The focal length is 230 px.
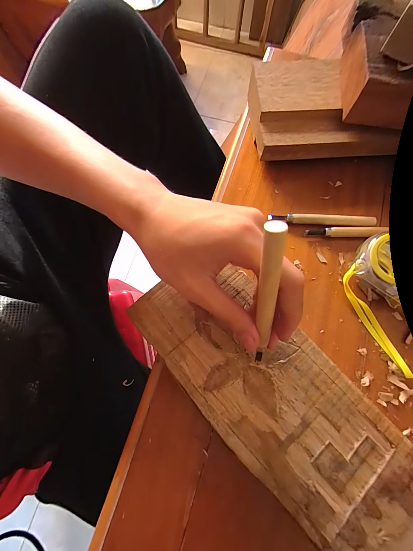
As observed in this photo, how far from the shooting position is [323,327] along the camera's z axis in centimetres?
25.7

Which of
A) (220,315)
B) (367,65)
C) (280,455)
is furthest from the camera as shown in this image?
(367,65)

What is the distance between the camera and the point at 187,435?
22.5 centimetres

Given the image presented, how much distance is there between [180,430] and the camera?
0.227 meters

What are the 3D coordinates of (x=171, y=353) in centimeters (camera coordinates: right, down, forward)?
(-3.1, 7.0, 20.9)

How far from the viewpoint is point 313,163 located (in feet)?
1.007

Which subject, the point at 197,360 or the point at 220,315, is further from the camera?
the point at 197,360

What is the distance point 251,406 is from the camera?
19.9cm

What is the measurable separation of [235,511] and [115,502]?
4.32 inches

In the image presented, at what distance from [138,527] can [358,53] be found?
520 mm

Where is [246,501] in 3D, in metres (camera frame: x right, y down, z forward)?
(0.036, 0.204, 0.211)

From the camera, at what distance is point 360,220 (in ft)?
0.924

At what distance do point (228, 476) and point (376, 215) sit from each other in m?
0.328

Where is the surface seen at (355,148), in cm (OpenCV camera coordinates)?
(18.9, -16.1, 29.6)

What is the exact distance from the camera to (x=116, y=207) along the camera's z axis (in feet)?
0.562

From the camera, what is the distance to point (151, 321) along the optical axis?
0.216 metres

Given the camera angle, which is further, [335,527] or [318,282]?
[318,282]

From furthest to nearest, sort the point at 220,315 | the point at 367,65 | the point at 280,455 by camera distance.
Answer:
the point at 367,65 → the point at 280,455 → the point at 220,315

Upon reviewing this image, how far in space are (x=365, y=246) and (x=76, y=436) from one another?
0.422 metres

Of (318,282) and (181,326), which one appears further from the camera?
(318,282)

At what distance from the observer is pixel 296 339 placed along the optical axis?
21.3cm

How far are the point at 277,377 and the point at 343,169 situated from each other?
27.8 cm

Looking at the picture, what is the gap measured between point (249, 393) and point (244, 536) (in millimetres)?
127
